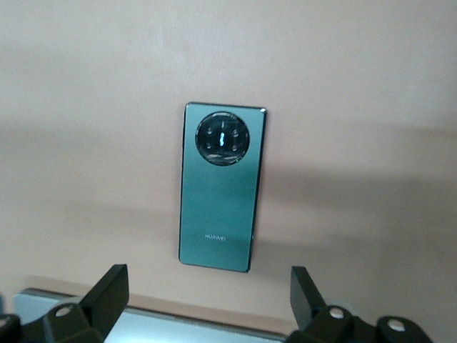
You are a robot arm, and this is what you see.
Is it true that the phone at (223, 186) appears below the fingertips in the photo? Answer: No.
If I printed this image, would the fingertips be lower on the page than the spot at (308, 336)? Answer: No.
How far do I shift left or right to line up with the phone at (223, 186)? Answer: 0.5cm to the right to line up with the phone at (223, 186).
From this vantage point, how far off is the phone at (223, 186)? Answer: Looks like 25.6cm.
